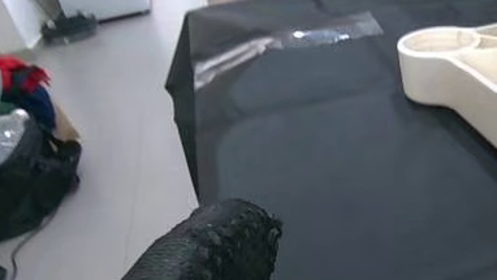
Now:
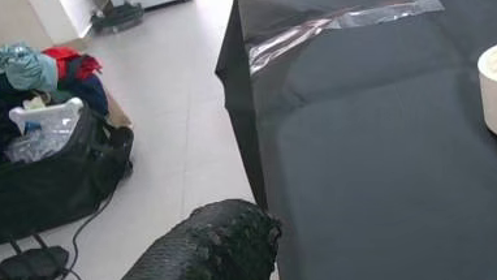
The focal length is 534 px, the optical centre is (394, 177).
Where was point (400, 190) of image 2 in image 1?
[324, 199]
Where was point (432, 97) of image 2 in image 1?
[363, 114]
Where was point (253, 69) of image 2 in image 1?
[197, 85]
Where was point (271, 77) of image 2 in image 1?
[213, 92]
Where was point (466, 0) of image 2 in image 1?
[405, 25]
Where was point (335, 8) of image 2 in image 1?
[280, 28]
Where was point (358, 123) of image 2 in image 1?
[292, 137]
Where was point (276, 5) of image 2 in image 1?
[224, 23]
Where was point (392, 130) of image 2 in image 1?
[322, 145]
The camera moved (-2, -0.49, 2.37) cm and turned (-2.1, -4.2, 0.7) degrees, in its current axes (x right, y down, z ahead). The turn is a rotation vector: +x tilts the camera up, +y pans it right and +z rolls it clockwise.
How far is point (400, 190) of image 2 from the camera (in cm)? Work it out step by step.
Match in image 1: (324, 199)
Lens distortion: small
Without the rotation = (324, 199) rotated by (2.1, 4.2, -0.7) degrees = (364, 180)
Parallax in x = 364 - 400 = -36 px
Pixels from centre = 364 - 394 = -30 px
Depth = (focal length * move right - pixels from centre * move ahead) / parallax = (534 * (-2) - (-30) * 2.37) / (-36) = (-1068 - (-71.1)) / (-36) = -996.9 / (-36) = 27.7 cm
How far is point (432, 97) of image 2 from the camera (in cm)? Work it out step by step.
Match in image 1: (363, 114)
Lens distortion: small
Without the rotation = (363, 114) rotated by (2.1, 4.2, -0.7) degrees = (401, 94)
Parallax in x = 401 - 432 = -31 px
Pixels from centre = 401 - 394 = 7 px
Depth = (focal length * move right - pixels from centre * move ahead) / parallax = (534 * (-2) - 7 * 2.37) / (-31) = (-1068 - 16.59) / (-31) = -1084.59 / (-31) = 35.0 cm
